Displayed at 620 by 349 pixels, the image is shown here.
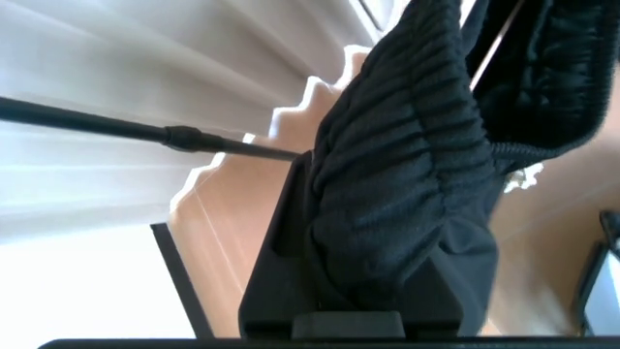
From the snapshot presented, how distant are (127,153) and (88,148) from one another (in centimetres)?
13.8

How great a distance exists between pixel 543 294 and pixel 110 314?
4.956ft

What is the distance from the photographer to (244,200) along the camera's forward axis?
1.486 meters

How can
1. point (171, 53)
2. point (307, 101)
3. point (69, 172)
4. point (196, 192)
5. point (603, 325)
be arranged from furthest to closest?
point (196, 192) > point (307, 101) > point (69, 172) > point (171, 53) > point (603, 325)

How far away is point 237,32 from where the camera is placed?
88.8cm

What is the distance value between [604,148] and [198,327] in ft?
5.369

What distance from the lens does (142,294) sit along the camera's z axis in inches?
54.28

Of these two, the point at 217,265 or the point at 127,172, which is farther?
the point at 217,265

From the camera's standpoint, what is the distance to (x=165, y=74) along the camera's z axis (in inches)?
35.47

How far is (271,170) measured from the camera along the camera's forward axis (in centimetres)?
141.6

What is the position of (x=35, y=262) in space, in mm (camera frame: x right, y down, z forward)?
(-989, 313, 1159)

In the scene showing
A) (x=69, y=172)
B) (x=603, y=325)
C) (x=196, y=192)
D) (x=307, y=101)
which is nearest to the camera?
(x=603, y=325)

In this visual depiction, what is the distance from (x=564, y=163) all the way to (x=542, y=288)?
0.369 meters

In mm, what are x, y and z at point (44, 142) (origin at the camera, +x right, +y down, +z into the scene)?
(-753, -101, 911)

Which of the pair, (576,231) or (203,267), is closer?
(576,231)

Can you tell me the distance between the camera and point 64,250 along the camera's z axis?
1246mm

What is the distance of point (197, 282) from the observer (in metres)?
1.605

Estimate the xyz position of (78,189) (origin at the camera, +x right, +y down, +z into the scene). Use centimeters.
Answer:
(-83.6, 4.7, 116.6)

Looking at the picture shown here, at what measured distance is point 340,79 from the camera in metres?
1.302

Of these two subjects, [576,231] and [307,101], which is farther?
[307,101]

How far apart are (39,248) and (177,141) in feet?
3.926

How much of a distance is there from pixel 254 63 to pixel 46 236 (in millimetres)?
1064

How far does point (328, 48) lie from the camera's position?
3.725 ft
